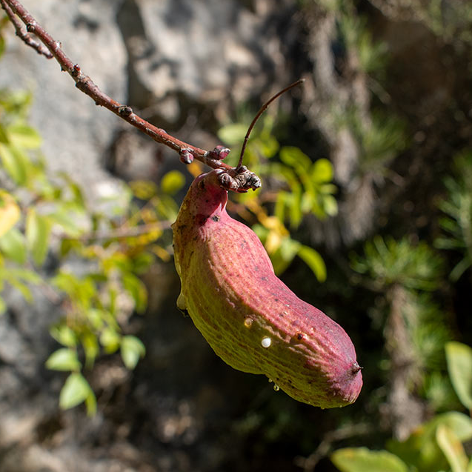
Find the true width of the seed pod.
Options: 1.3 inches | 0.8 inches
0.8 inches
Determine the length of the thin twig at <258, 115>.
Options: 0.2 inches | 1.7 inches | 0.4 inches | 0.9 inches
0.9 inches
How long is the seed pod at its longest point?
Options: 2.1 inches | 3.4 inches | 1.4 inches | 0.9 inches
2.1 inches
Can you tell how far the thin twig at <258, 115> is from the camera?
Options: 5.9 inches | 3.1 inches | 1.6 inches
5.9 inches
